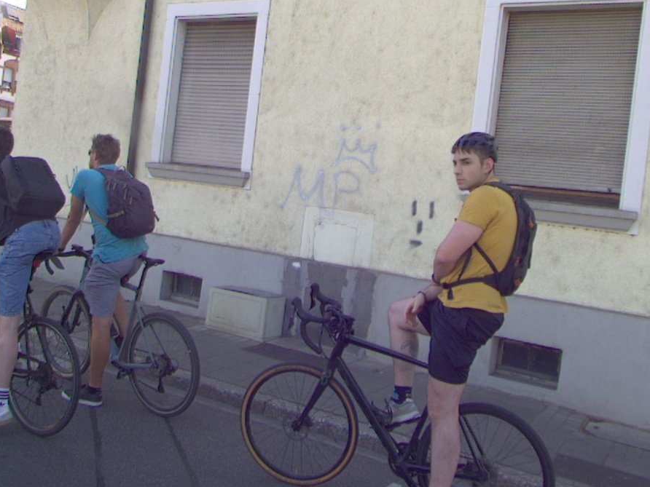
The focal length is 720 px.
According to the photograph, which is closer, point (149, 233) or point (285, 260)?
point (149, 233)

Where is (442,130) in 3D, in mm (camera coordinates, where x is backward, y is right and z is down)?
(-7028, 1141, -1063)

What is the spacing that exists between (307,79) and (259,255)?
1.92m

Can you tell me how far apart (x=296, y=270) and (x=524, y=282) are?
4369 mm

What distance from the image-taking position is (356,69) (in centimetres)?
745

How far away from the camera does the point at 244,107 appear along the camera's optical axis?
832 cm

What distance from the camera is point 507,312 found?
3.68 metres

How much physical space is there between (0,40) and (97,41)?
63379mm

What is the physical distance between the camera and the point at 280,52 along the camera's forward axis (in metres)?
7.92

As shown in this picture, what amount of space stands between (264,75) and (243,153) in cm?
90

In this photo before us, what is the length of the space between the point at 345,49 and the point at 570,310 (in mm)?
3358

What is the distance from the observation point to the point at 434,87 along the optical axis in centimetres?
704

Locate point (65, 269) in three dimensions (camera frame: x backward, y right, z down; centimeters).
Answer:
(-438, -160, 16)

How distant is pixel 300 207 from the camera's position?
778cm

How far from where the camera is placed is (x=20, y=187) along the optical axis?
13.5 feet

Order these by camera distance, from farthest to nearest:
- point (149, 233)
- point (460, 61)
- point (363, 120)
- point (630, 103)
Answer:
point (363, 120) > point (460, 61) > point (630, 103) > point (149, 233)

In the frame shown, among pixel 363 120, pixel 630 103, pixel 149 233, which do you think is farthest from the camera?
pixel 363 120

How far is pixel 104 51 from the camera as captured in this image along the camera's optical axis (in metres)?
9.20

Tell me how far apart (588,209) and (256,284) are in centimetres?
354

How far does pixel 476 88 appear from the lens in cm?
685

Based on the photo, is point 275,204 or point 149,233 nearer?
point 149,233

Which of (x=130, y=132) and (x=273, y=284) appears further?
(x=130, y=132)

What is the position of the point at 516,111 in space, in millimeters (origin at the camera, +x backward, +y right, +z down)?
(-6862, 1810, -1211)
